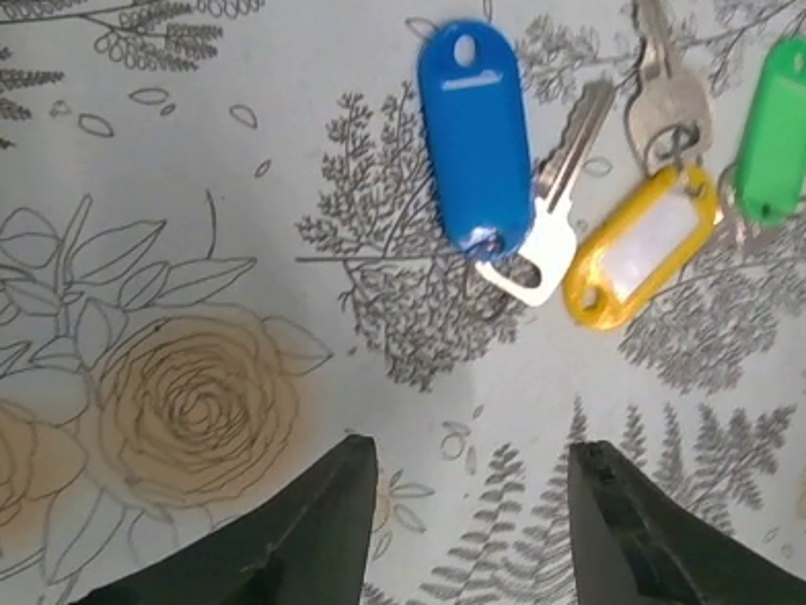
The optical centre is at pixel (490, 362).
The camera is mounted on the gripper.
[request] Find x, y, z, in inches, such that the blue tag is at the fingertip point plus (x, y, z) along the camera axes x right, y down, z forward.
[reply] (0.0, -2.8, 0.5)
